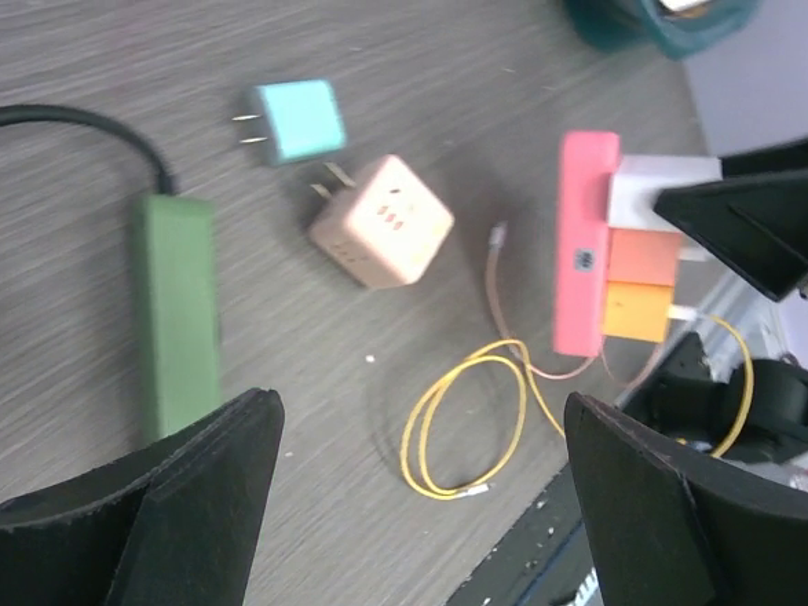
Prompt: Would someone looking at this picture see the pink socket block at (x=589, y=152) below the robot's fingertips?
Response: no

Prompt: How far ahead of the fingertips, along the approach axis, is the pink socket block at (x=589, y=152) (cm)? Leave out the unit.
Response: 19.1

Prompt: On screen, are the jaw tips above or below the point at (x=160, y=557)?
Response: above

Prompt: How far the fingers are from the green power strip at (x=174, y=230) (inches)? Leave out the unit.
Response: 6.6

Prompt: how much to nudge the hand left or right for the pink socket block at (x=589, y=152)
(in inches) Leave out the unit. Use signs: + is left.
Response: -3.7

